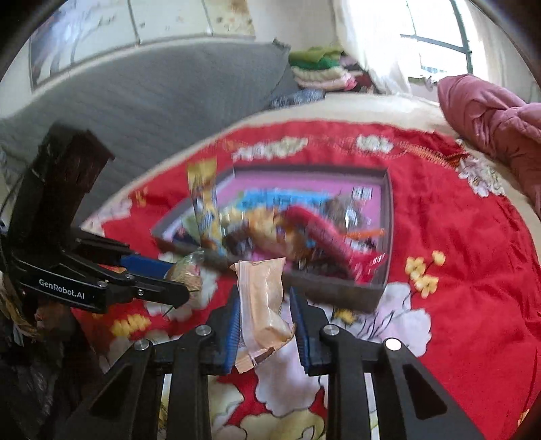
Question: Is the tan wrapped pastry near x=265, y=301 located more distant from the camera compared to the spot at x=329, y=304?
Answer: no

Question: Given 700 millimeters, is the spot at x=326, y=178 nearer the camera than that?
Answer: yes

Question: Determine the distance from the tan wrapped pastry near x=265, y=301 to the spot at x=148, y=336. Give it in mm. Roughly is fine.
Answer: 160 millimeters

